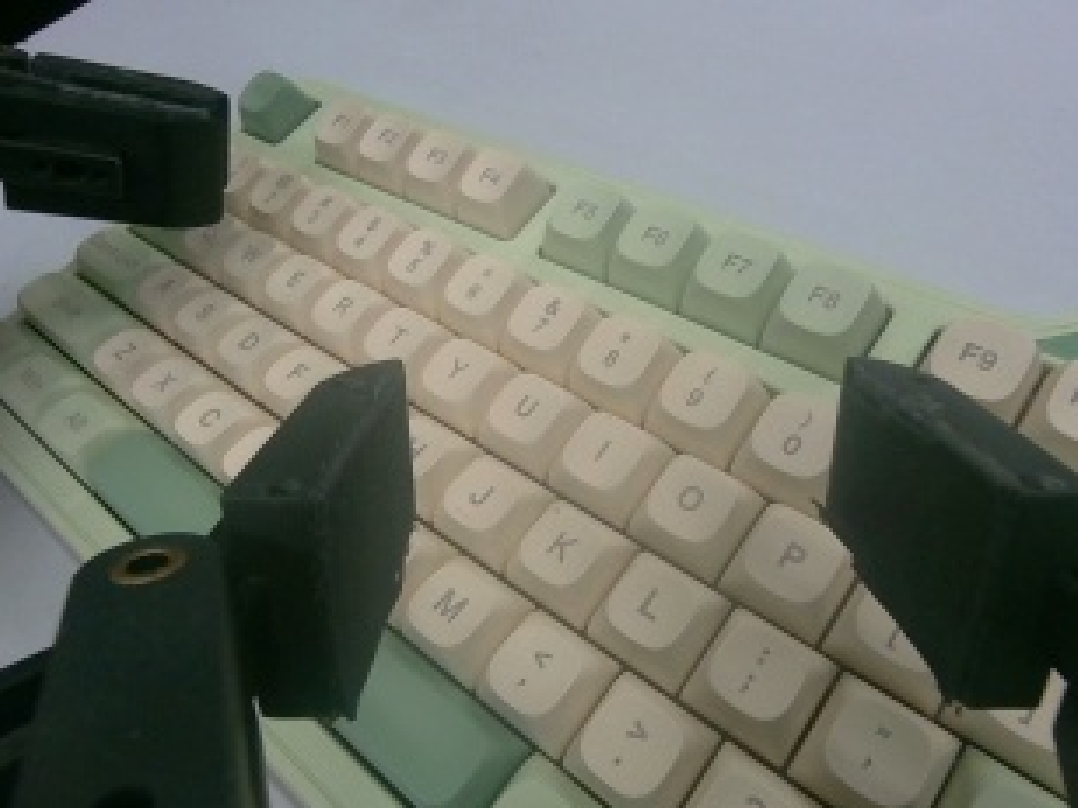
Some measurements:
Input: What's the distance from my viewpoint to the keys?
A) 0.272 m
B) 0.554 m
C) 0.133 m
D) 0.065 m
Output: C)
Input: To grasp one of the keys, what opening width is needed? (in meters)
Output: 0.017 m
